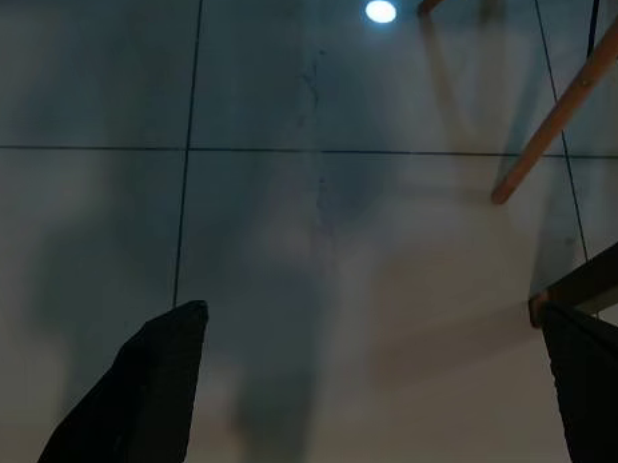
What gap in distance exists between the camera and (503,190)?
0.779m

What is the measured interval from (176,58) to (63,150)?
23.0 cm

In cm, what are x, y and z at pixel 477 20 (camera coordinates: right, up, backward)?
(28.5, 35.6, -92.3)

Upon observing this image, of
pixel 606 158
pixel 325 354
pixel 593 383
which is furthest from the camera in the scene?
pixel 606 158

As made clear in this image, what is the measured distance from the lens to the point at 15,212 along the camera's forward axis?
31.49 inches

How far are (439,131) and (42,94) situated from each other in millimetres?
628

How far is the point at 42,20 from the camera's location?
0.912 m

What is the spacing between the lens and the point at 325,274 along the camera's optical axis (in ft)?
2.455

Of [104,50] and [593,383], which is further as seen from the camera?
[104,50]

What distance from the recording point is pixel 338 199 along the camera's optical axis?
2.615 ft

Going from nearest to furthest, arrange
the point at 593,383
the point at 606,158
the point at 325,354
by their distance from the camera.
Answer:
the point at 593,383
the point at 325,354
the point at 606,158

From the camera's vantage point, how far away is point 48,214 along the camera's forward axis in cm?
79.6

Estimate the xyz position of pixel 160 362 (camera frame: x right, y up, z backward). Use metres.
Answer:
(-0.023, -0.020, -0.084)

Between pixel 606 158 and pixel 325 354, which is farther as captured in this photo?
pixel 606 158

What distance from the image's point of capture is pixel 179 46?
89.3 centimetres

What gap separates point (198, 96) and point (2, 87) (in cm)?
31.3

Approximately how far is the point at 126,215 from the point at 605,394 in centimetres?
76.9

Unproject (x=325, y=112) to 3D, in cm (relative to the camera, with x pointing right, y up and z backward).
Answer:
(2.5, 18.5, -85.2)

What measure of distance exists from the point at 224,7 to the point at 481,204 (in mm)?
532

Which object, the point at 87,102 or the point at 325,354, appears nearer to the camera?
the point at 325,354

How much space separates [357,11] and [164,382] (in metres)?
0.934

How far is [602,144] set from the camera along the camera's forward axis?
0.846 metres

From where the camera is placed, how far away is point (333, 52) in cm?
89.4
